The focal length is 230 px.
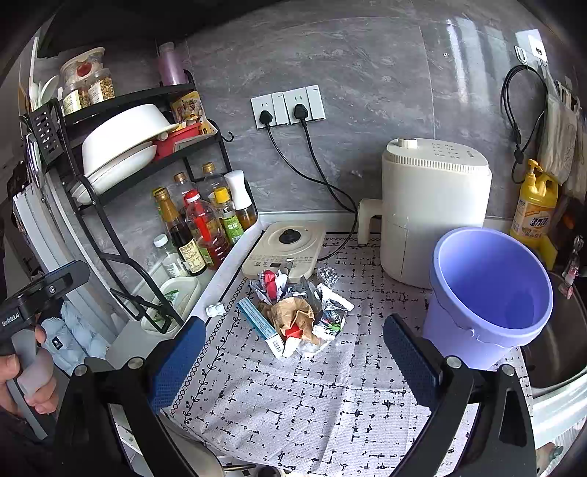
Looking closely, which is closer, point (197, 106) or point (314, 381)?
point (314, 381)

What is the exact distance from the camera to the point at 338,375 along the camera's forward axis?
1.000ft

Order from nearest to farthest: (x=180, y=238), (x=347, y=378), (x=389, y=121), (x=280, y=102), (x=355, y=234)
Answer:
(x=347, y=378) < (x=389, y=121) < (x=280, y=102) < (x=180, y=238) < (x=355, y=234)

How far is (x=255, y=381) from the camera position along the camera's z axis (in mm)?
323

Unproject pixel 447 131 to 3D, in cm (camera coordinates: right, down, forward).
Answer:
(35.7, -27.9, 37.9)

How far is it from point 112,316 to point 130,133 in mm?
560

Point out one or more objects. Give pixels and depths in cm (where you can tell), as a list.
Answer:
- counter [293, 403]: 28.2 cm
- lilac bin [488, 289]
- cream air fryer [433, 217]: 30.0 cm

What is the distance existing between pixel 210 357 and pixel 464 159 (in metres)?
0.560

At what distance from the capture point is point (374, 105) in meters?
0.406

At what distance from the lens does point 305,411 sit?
270 millimetres

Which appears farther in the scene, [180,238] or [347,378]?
[180,238]

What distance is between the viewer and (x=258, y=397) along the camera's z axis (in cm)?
29.9

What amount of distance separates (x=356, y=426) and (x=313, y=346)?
15.5 cm

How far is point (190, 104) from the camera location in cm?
47.3

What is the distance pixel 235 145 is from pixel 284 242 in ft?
1.006

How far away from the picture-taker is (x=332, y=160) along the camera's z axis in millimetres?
525

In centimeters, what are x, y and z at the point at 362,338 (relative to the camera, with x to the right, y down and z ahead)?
(11.7, 14.7, 35.0)

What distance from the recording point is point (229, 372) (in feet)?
1.124
